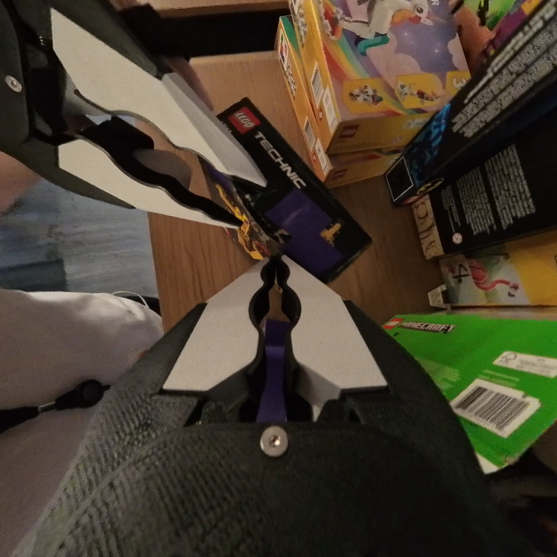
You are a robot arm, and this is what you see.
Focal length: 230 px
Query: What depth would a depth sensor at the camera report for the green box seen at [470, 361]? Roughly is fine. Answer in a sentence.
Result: The z-distance from the camera to the green box seen at [470, 361] is 14 cm.
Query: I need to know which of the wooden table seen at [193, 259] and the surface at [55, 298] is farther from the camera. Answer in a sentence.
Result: Comparing how far the wooden table seen at [193, 259] and the surface at [55, 298] are from the camera, the farther is the surface at [55, 298].
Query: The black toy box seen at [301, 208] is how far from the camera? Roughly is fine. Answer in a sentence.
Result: In camera coordinates, the black toy box seen at [301, 208] has a depth of 14 cm.
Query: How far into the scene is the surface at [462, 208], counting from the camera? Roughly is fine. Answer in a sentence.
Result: The image puts the surface at [462, 208] at a depth of 23 cm.
